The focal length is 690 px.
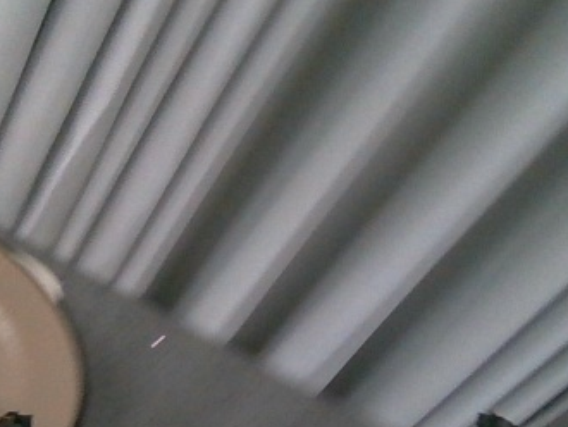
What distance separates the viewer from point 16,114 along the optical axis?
464mm

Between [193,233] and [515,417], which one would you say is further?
[515,417]

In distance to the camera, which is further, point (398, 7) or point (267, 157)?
point (267, 157)

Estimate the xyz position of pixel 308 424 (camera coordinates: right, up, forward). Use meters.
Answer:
(0.020, -0.172, 0.554)

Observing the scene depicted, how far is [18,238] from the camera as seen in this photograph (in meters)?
0.507

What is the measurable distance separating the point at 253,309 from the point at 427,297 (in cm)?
14.8

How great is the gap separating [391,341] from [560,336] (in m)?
0.132

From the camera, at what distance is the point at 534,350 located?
56.3 centimetres

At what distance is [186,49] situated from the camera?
0.453m

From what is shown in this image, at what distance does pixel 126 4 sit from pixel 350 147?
177mm

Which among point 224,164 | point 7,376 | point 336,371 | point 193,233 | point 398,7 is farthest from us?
point 336,371

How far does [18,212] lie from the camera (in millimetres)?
502

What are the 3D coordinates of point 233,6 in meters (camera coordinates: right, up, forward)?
(-0.033, 0.130, 0.444)

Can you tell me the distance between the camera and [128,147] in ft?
1.570

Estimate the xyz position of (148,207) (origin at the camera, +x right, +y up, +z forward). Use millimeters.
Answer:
(-99, 4, 498)

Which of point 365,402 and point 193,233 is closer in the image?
point 193,233

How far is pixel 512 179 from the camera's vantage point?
1.655ft

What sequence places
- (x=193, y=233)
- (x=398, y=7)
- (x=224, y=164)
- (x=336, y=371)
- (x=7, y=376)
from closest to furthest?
(x=7, y=376)
(x=398, y=7)
(x=224, y=164)
(x=193, y=233)
(x=336, y=371)

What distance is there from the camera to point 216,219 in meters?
0.535

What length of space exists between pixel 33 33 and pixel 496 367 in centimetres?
43.8

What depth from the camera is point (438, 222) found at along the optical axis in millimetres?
517

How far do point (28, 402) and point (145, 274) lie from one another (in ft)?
0.687

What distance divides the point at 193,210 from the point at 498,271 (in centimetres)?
24.3
